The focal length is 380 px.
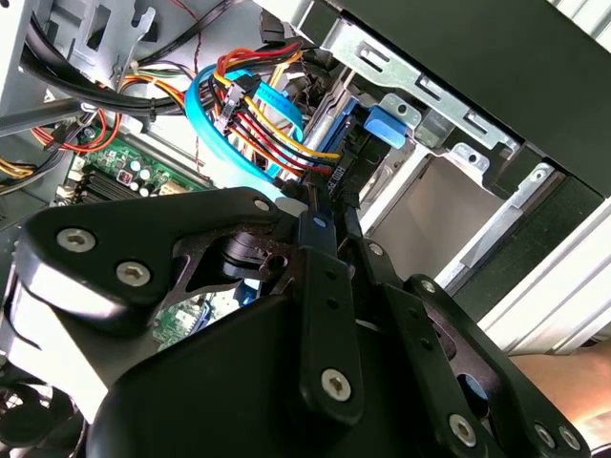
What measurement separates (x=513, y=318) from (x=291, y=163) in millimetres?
331

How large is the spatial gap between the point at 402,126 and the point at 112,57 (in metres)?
0.194

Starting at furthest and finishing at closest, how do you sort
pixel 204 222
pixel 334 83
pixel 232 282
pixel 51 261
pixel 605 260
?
1. pixel 605 260
2. pixel 334 83
3. pixel 232 282
4. pixel 204 222
5. pixel 51 261

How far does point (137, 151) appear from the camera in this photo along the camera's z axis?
30.7cm

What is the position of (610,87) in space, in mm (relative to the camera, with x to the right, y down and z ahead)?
(105, -48, 128)

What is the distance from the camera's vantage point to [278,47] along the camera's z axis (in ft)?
0.745

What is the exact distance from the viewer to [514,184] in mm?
147

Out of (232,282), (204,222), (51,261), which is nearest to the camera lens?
(51,261)

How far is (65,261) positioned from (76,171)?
0.274 m

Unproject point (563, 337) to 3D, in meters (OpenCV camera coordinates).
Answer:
(0.270, 0.115, 0.388)

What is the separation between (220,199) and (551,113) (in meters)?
0.119

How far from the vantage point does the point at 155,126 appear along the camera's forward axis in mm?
308

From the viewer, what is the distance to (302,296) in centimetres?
8.3

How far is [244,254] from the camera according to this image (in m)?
0.108

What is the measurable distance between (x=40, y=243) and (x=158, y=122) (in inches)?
10.54

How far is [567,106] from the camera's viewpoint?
0.429ft

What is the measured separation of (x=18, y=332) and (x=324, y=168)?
12.1cm

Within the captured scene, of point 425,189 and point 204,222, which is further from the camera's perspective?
point 425,189

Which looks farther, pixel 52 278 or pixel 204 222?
pixel 204 222

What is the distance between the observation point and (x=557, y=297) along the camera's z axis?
0.369 meters

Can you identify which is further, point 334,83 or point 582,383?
point 582,383

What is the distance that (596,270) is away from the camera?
0.354 m

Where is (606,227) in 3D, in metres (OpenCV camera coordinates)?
(0.272, 0.000, 0.336)
